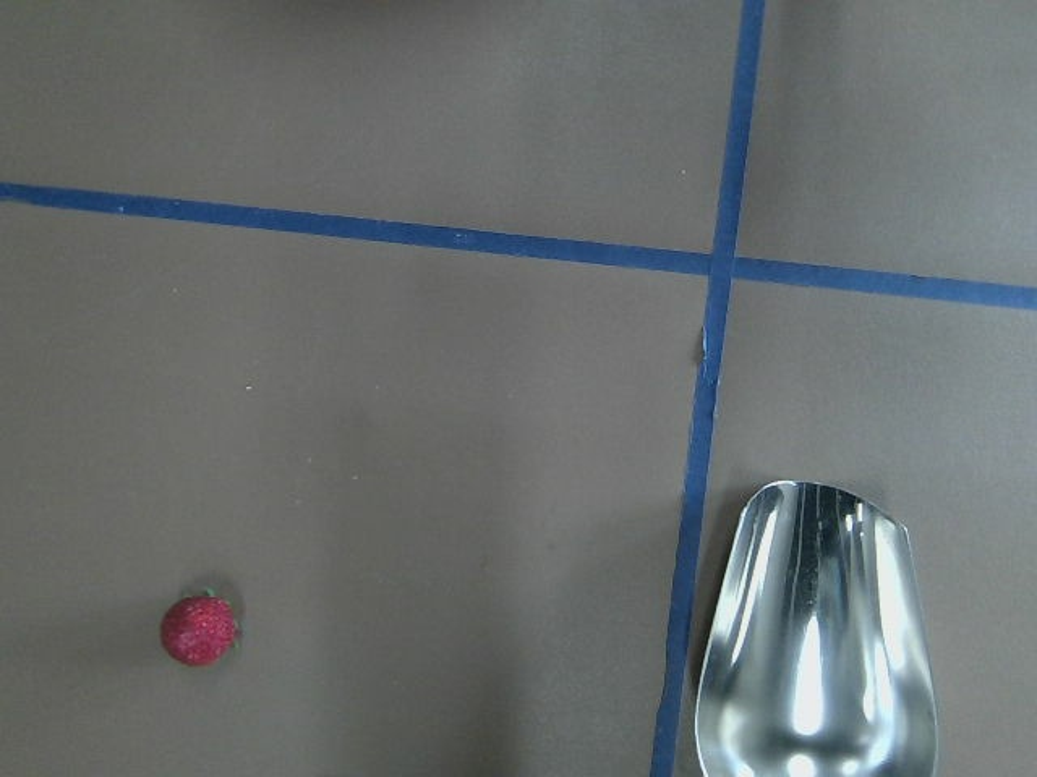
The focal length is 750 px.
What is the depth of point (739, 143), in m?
0.344
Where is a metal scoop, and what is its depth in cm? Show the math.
Position in the image: (819, 649)
Edges: (712, 628), (922, 628)
Size in pixels = 922 - 712 = 210 px
Real size ≈ 9.1 cm
Distance = focal length * real size / size in pixels = 750 * 9.1 / 210 = 32.5 cm
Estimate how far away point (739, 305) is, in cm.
34.3
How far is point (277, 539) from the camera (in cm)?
35.5
